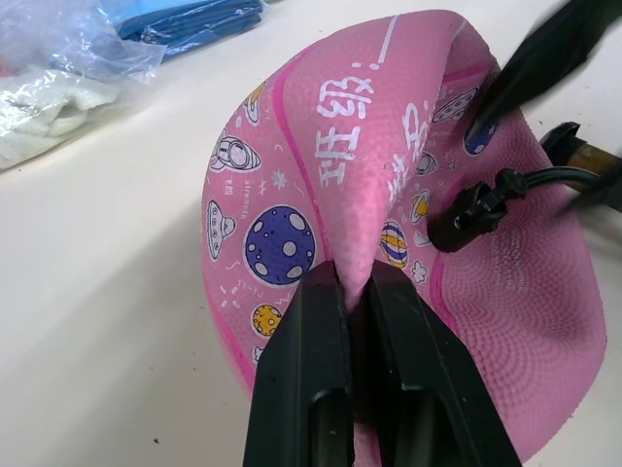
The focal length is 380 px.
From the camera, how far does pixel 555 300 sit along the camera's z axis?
133mm

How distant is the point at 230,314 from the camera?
0.13m

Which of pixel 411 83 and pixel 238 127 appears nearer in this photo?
pixel 411 83

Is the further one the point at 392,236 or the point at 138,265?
the point at 138,265

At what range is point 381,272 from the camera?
0.265 ft

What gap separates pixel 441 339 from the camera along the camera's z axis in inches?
2.59

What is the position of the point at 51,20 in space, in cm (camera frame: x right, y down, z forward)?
(-25.9, -21.0, 37.6)

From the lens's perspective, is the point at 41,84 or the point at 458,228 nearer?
the point at 458,228

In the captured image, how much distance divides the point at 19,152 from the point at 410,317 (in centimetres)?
37.2

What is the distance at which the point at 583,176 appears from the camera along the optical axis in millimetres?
161

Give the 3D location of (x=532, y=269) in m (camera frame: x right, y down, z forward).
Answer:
(0.084, 0.015, 0.144)

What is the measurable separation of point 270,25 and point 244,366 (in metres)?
0.43

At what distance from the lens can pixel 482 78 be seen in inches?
5.52

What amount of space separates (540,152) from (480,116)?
0.04m

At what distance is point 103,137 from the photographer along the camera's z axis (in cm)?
34.5

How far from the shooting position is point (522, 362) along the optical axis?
0.11m

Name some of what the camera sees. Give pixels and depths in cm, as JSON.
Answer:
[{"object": "ball", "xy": [293, 195], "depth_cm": 11.1}]

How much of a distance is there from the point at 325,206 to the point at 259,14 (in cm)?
43.7
